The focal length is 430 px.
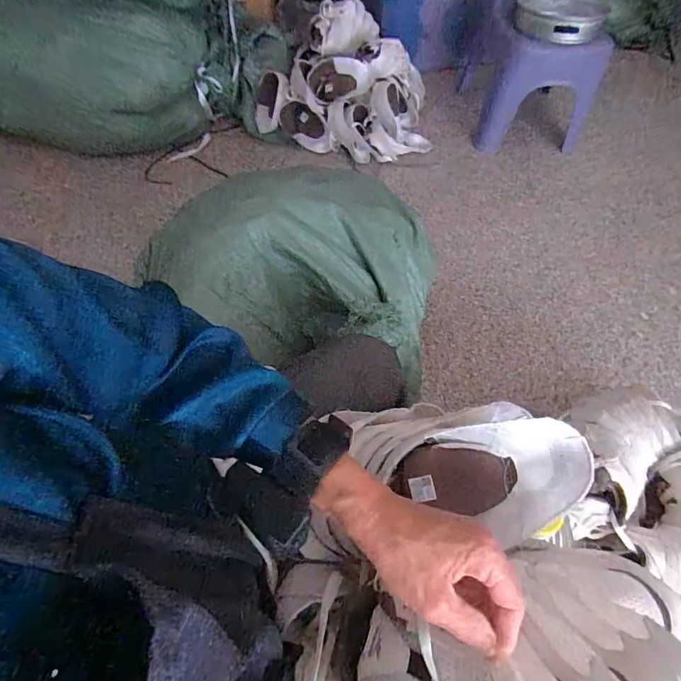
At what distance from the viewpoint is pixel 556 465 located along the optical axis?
1.460 ft

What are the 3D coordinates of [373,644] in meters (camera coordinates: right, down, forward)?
(0.027, 0.240, 0.352)

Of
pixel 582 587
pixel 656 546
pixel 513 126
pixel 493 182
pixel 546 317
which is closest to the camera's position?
pixel 582 587

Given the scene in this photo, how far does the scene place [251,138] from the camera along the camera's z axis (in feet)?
4.696

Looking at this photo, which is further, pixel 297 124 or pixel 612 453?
pixel 297 124

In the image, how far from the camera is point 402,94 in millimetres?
1377

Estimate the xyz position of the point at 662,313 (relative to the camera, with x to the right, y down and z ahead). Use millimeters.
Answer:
(835, -74, 1075)

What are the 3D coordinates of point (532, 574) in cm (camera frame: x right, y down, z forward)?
(16.8, 20.2, 37.6)

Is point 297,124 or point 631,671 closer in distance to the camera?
point 631,671

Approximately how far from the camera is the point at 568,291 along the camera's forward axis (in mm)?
1113

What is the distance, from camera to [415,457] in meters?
0.472

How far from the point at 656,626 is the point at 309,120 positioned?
1.439 metres

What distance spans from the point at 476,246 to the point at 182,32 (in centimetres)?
113.7

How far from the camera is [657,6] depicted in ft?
5.105

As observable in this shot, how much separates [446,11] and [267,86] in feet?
2.267

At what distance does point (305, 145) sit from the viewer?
4.596 feet

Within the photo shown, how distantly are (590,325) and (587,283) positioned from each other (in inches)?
5.35

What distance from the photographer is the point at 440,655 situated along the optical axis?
0.319 m

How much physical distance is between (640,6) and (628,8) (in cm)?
11.0

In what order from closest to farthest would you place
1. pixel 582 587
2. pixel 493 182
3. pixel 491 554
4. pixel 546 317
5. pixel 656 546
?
pixel 491 554, pixel 582 587, pixel 656 546, pixel 546 317, pixel 493 182

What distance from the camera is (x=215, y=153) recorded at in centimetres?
139.5

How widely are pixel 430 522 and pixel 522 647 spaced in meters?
0.112

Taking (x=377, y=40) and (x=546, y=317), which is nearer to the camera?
(x=546, y=317)
